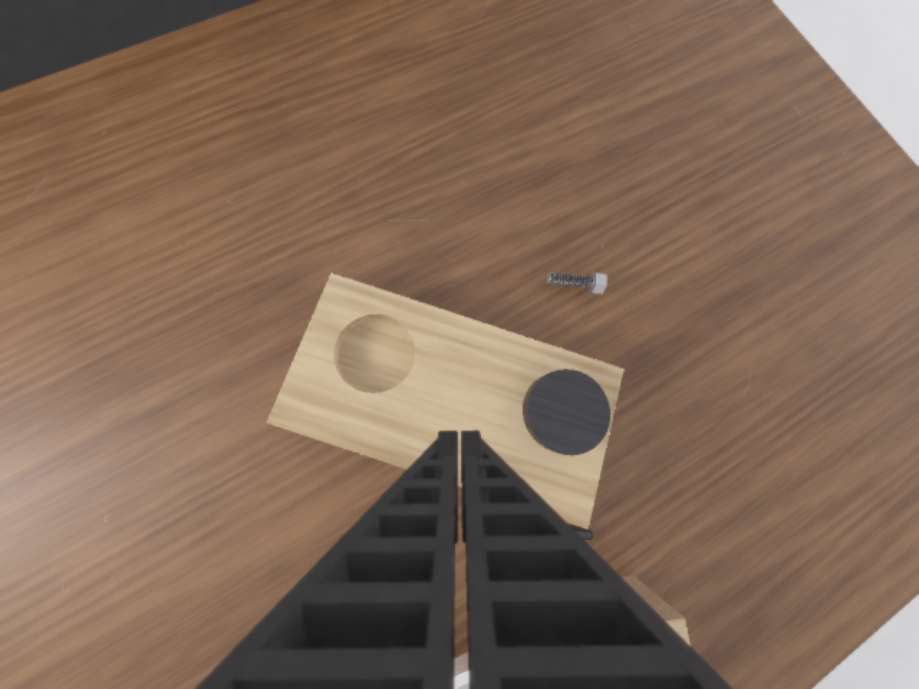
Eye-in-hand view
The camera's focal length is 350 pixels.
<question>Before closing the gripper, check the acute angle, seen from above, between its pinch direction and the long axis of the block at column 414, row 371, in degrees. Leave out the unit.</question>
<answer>18</answer>
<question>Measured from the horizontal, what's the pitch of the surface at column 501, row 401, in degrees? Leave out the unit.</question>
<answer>0</answer>
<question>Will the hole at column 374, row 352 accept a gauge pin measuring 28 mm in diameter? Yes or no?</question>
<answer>Yes</answer>
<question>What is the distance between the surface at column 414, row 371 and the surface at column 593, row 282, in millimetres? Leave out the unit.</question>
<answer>128</answer>
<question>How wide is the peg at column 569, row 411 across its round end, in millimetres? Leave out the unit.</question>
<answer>44</answer>
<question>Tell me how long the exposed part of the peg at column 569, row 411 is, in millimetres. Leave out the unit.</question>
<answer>10</answer>
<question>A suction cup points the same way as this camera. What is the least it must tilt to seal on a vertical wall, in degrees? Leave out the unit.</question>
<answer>78</answer>
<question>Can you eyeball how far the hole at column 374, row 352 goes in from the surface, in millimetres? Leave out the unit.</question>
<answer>10</answer>
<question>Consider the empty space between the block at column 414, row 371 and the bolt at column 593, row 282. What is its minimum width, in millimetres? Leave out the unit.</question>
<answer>45</answer>
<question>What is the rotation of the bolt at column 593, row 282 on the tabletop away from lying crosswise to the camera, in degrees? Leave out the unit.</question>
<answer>5</answer>
